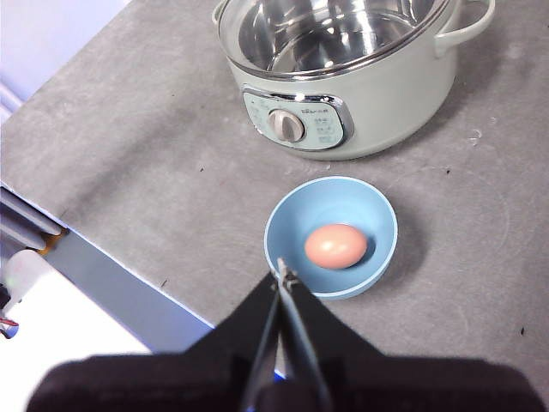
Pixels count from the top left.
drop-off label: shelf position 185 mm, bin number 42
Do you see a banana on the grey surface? No, there's no banana.
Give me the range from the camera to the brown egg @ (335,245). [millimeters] 349
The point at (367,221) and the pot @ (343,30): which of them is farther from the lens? pot @ (343,30)
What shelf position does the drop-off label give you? 185 mm.
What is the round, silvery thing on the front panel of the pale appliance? A control knob.
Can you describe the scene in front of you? I'm looking down at a grey surface with an egg in a small light blue bowl. Behind the bowl is a pale electric pot with a clear lid and a control knob, and my dark gripper is at the bottom of the view.
